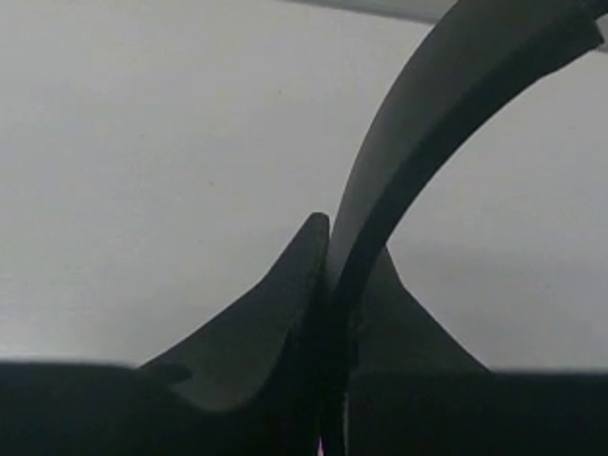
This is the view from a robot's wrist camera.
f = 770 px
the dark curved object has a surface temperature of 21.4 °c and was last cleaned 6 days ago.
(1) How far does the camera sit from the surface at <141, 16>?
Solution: 0.515 meters
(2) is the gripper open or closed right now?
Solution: it looks closed, with its fingers together around the curved object.
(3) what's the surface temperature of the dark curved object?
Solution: 21.4 °c
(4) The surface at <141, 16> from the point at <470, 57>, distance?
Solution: 0.468 meters
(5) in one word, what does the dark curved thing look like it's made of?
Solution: plastic
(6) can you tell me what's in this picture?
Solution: a dark, curved, band-like object rises from between two dark gripper fingers, in front of a plain pale grey surface.
